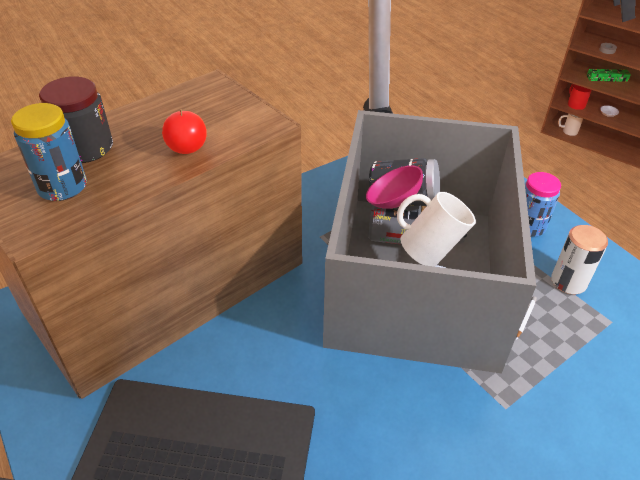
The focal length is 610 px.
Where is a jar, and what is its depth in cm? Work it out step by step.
Location: (49, 151)
Endpoints: (32, 104), (64, 199)
Size in pixels = sqrt((64 - 32)^2 + (199 - 104)^2) = 100 px
True size: about 12.8 cm
Distance from the camera = focal length * true size / size in pixels = 610 * 12.8 / 100 = 78.1 cm
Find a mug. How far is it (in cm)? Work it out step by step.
Location: (435, 227)
Endpoints: (405, 249), (454, 196)
Size in pixels = sqrt((454 - 405)^2 + (249 - 196)^2) = 72 px
True size: about 12.2 cm
Distance from the camera = focal length * true size / size in pixels = 610 * 12.2 / 72 = 103.4 cm
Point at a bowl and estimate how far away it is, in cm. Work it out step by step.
Location: (395, 187)
Endpoints: (373, 204), (420, 168)
Size in pixels = sqrt((420 - 373)^2 + (204 - 168)^2) = 59 px
True size: about 10.4 cm
Distance from the camera = focal length * true size / size in pixels = 610 * 10.4 / 59 = 107.5 cm
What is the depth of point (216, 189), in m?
0.92
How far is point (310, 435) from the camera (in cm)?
92.0
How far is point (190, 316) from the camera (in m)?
1.04
